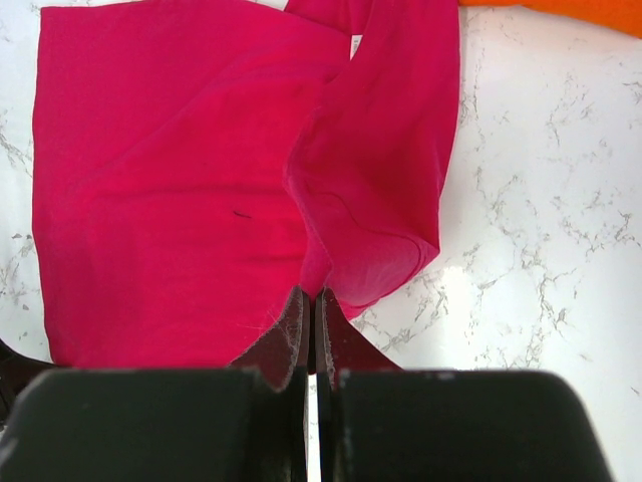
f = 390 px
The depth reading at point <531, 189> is 34.5 centimetres.
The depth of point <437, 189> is 34.6 centimetres.
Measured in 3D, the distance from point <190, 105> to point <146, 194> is 11.0 centimetres.
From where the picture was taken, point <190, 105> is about 42.3 centimetres away.
